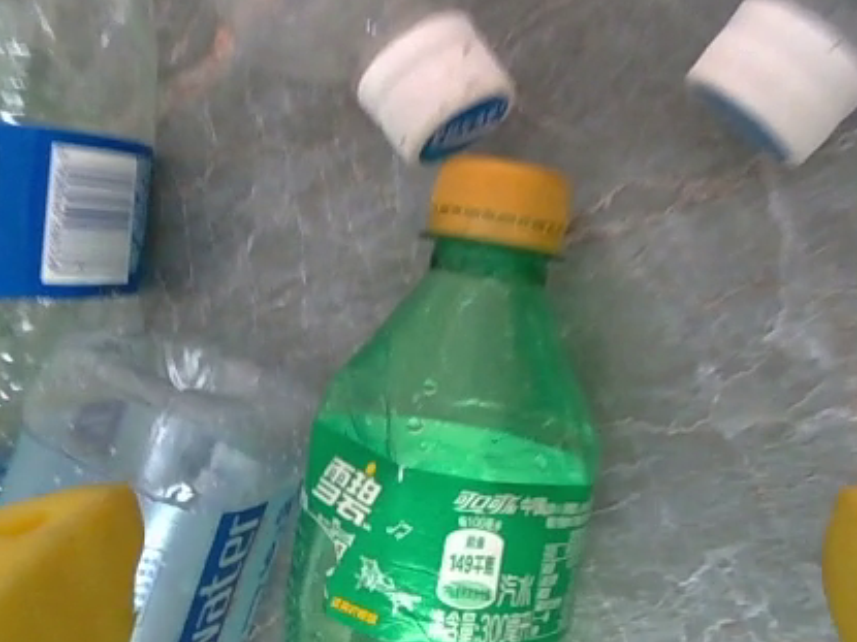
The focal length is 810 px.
If this photo were printed on clear film and viewed from the back, would the orange cap at <490, 199> be on the right or left of the Pocari Sweat bottle at <32, 58>?
left

If I put my fingers on the right side of the Pocari Sweat bottle at <32, 58>, from the camera's view, are they between the Pocari Sweat bottle at <32, 58> and the green plastic bottle at <455, 457>?
yes

